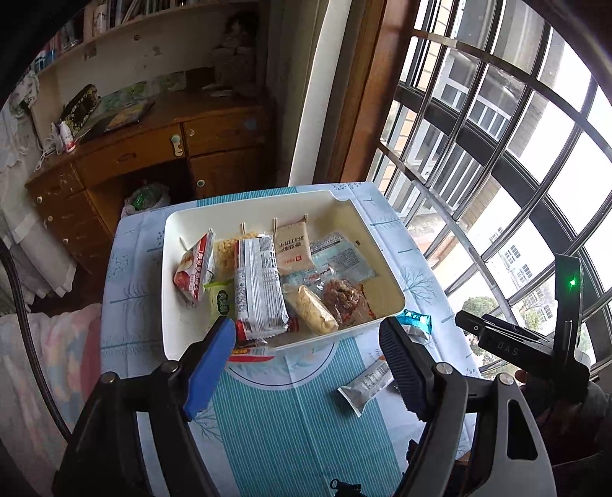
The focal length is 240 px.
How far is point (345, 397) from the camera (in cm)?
27.9
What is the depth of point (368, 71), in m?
0.45
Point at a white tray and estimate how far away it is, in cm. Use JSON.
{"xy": [172, 268], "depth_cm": 31.3}
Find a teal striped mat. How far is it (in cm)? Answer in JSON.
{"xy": [302, 424], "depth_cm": 26.3}
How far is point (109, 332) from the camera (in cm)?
28.4
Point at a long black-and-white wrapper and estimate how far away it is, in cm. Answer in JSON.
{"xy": [258, 283], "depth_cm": 28.4}
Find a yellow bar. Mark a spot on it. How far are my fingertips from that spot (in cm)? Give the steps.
Where the fingertips would meet: at (304, 320), depth ≈ 13.1 cm
Yellow bar: at (316, 310), depth ≈ 28.6 cm
Ahead = object depth − fingertip depth = 28.6 − 13.1 = 15.5 cm
Right of the fingertips ≈ 1.5 cm
Down from the fingertips ≈ 2.8 cm
Distance = √(ahead² + right² + down²) = √(15.5² + 1.5² + 2.8²) = 15.8 cm
